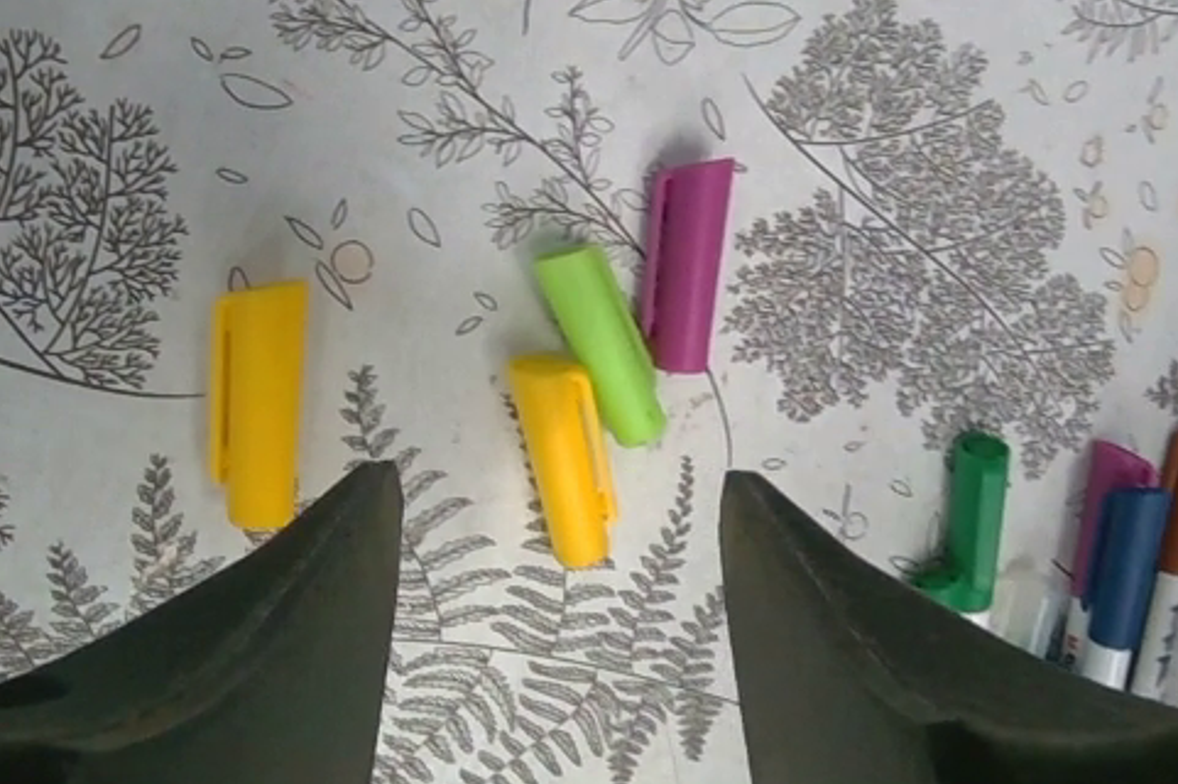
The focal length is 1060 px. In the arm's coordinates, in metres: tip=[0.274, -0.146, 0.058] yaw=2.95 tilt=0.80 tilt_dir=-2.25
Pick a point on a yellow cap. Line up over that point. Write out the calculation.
Yellow cap: at (552, 385)
Spot straight below the gripper: (450, 415)
Error right in the picture ≈ 0.016 m
Error up in the picture ≈ 0.006 m
Picture right, in the arm's axes = (cos(yaw), sin(yaw)) = (cos(2.95), sin(2.95)) = (-0.982, 0.190)
Picture up, in the arm's axes = (-sin(yaw), cos(yaw)) = (-0.190, -0.982)
Move = error right × picture right + error up × picture up = 0.016 × (-0.982, 0.190) + 0.006 × (-0.190, -0.982) = (-0.017, -0.003) m
Target = tip + move = (0.274, -0.146) + (-0.017, -0.003) = (0.257, -0.149) m
Distance to move = √((-0.017)² + (-0.003)²) = 0.017 m
Already lined up (within 0.02 m)? 0.017 < 0.02, so yes
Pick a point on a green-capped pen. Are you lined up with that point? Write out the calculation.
Green-capped pen: at (574, 275)
Spot straight below the gripper: (450, 415)
Error right in the picture ≈ 0.019 m
Error up in the picture ≈ 0.026 m
Picture right, in the arm's axes = (cos(yaw), sin(yaw)) = (cos(2.95), sin(2.95)) = (-0.982, 0.190)
Picture up, in the arm's axes = (-sin(yaw), cos(yaw)) = (-0.190, -0.982)
Move = error right × picture right + error up × picture up = 0.019 × (-0.982, 0.190) + 0.026 × (-0.190, -0.982) = (-0.024, -0.022) m
Target = tip + move = (0.274, -0.146) + (-0.024, -0.022) = (0.250, -0.168) m
Distance to move = √((-0.024)² + (-0.022)²) = 0.033 m
Lined up (within 0.02 m)? 0.033 ≥ 0.02, so no
